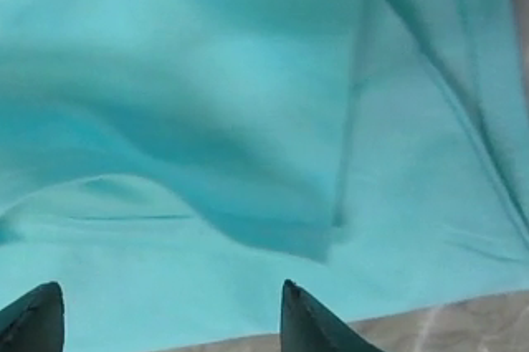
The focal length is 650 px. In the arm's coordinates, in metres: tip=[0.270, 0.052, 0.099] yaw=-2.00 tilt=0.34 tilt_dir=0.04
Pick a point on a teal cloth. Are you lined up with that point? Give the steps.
Teal cloth: pixel (166, 71)
Spot straight below the gripper: (221, 135)
Offset right in the image ~ -0.019 m
Offset up in the image ~ 0.022 m
Image right, in the arm's axes = (cos(yaw), sin(yaw)) = (cos(-2.00), sin(-2.00)) = (-0.416, -0.909)
Image up, in the arm's axes = (-sin(yaw), cos(yaw)) = (0.909, -0.416)
Move = offset right * image right + offset up * image up = -0.019 * (-0.416, -0.909) + 0.022 * (0.909, -0.416) = (0.028, 0.008) m
Goal = tip + move = (0.270, 0.052) + (0.028, 0.008) = (0.298, 0.060) m
Distance to move = sqrt(0.028**2 + 0.008**2) = 0.029 m
Lined up (within 0.02 m)? 0.029 >= 0.02, so no
